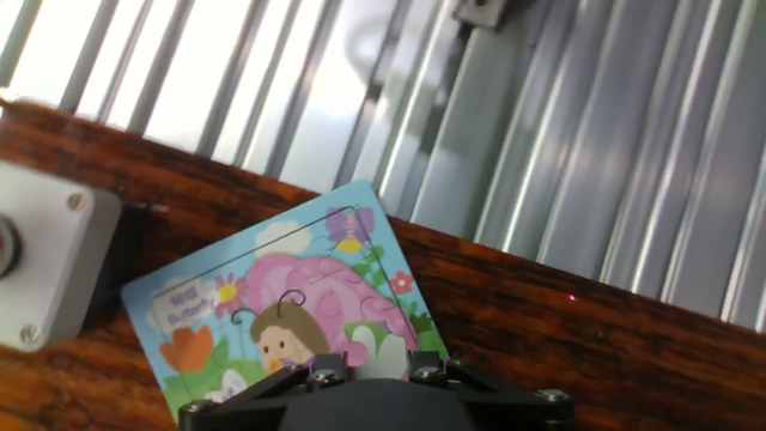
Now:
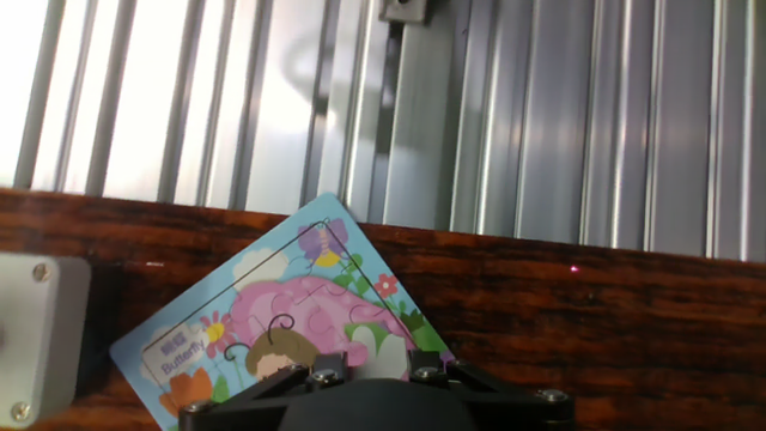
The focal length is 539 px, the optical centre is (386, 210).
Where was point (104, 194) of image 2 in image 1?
[145, 135]
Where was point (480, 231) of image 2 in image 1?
[505, 248]
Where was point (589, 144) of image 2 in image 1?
[631, 184]
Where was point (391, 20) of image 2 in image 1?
[463, 21]
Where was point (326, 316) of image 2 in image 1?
[337, 301]
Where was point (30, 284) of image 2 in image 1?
[64, 211]
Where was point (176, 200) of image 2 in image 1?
[214, 156]
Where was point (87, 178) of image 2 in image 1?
[132, 116]
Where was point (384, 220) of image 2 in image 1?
[413, 218]
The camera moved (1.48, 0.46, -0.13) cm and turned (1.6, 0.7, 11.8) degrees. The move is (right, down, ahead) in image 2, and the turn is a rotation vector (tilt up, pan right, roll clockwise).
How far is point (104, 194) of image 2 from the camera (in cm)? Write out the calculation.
In image 1: (145, 135)
Lens distortion: small
Corrected for the turn = (145, 135) rotated by (-1.6, -0.7, -11.8) degrees = (129, 201)
Disparity in x = 129 - 104 = 25 px
Pixels from centre = 129 - 386 = -257 px
Depth = (focal length × move right - pixels from centre × move ahead) / disparity = (539 × 1.48 - (-257) × (-0.13)) / 25 = (797.72 - 33.41) / 25 = 764.31 / 25 = 30.6 cm
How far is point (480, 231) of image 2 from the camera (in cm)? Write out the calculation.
In image 1: (505, 248)
Lens distortion: small
Corrected for the turn = (505, 248) rotated by (-1.6, -0.7, -11.8) degrees = (505, 238)
Disparity in x = 505 - 480 = 25 px
Pixels from centre = 505 - 386 = 119 px
Depth = (focal length × move right - pixels from centre × move ahead) / disparity = (539 × 1.48 - 119 × (-0.13)) / 25 = (797.72 - (-15.47)) / 25 = 813.19 / 25 = 32.5 cm
